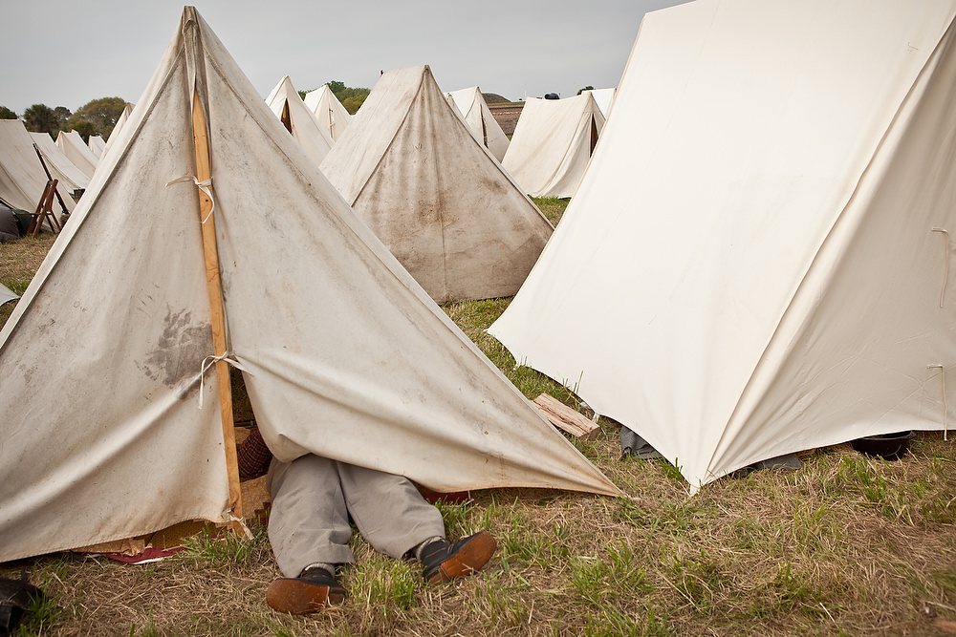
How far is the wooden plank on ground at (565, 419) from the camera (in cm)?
308.4
